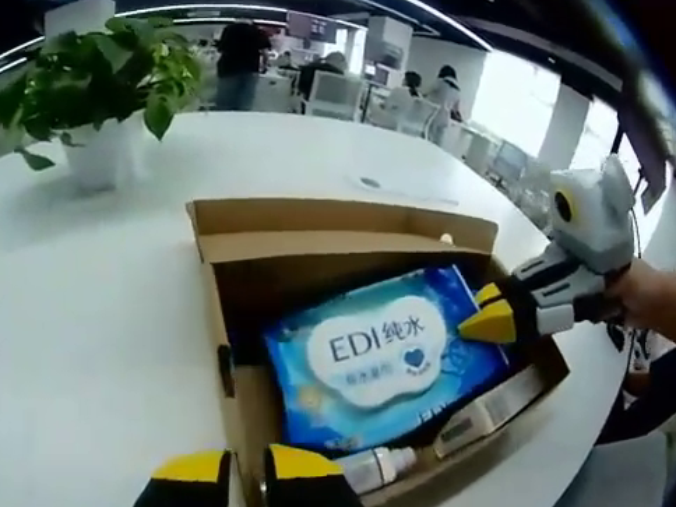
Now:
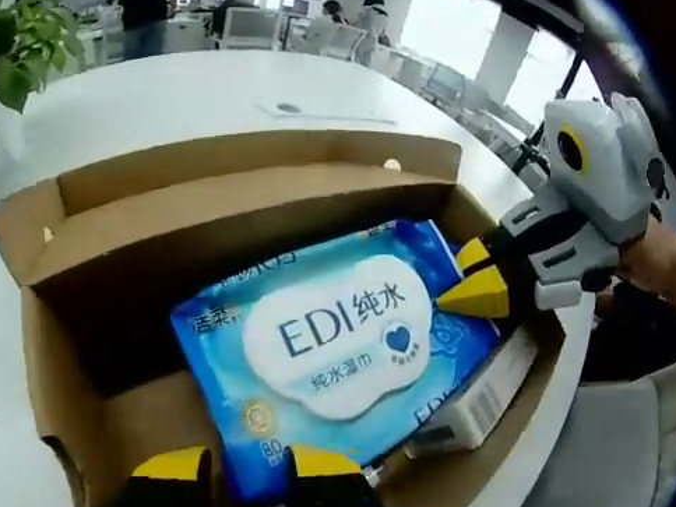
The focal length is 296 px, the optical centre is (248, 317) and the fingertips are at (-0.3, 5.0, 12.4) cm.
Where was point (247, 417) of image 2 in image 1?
[302, 397]
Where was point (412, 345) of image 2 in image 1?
[425, 363]
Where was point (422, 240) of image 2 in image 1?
[446, 283]
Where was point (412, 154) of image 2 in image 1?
[462, 230]
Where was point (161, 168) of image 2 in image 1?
[277, 215]
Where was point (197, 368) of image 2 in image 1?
[275, 361]
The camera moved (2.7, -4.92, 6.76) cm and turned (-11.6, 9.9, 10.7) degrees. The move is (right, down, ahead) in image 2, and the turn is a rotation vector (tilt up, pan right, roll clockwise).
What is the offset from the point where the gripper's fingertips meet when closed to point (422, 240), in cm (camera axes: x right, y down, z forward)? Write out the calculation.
In image 1: (446, 283)
Lens distortion: too large to triangulate
Depth by eye ≈ 15.7 cm
Right of the camera ≈ 10.9 cm
Down from the camera ≈ -4.8 cm
From the fingertips = (right, down, depth) - fingertips = (10.9, -4.8, 15.7) - (-0.3, 5.0, 12.4) = (11.2, -9.8, 3.3) cm
Is that point where the fingertips would close? no
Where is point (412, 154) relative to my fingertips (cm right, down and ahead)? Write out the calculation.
In image 1: (462, 230)
Lens distortion: too large to triangulate
Depth by eye ≈ 21.1 cm
Right of the camera ≈ 15.2 cm
Down from the camera ≈ -15.1 cm
From the fingertips = (right, down, depth) - fingertips = (15.2, -15.1, 21.1) - (-0.3, 5.0, 12.4) = (15.5, -20.1, 8.7) cm
Is that point where the fingertips would close? no
